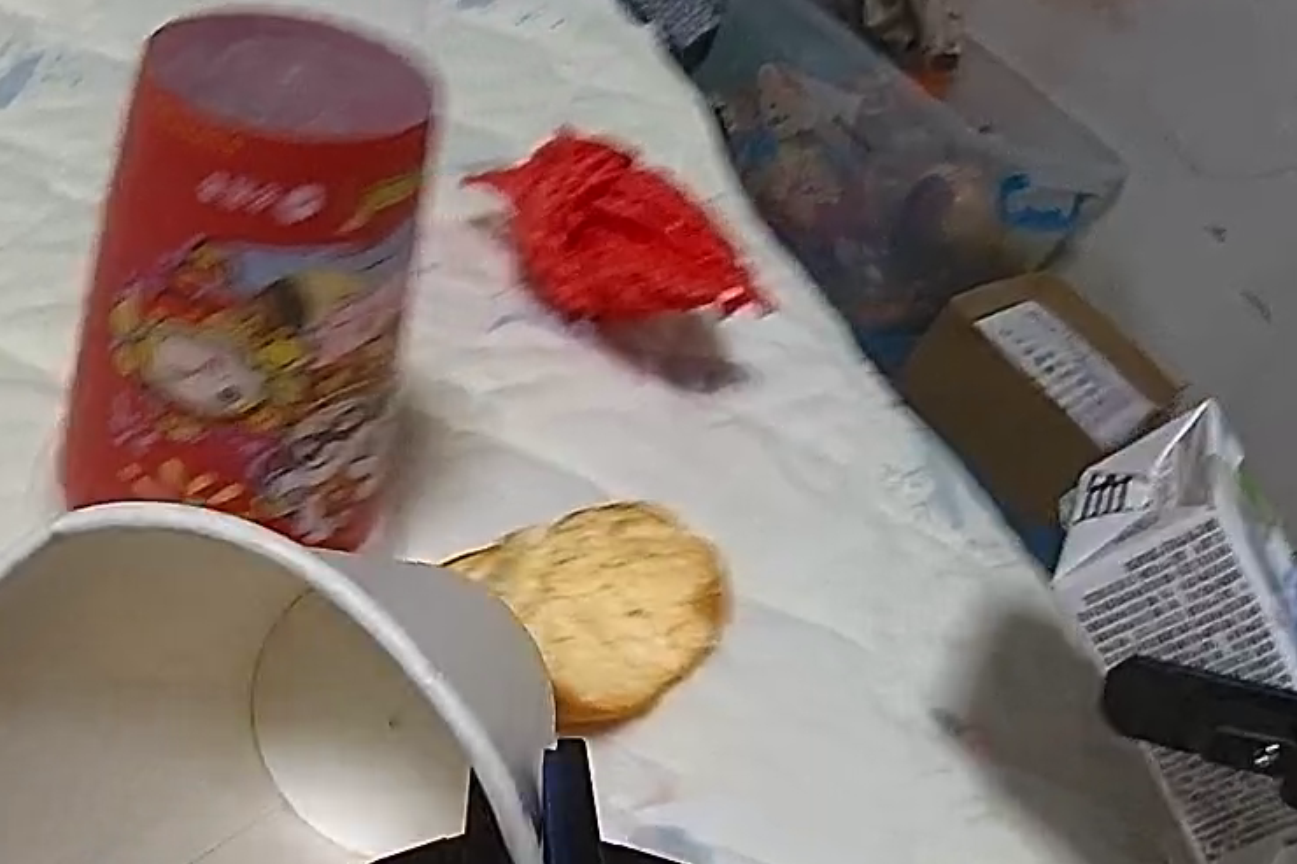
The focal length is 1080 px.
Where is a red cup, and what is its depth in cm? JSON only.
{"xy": [248, 290], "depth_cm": 17.7}
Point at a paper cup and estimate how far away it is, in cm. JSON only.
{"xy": [188, 717], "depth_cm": 15.4}
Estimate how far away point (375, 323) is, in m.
0.197
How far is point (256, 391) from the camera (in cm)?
19.1
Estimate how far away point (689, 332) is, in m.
0.366
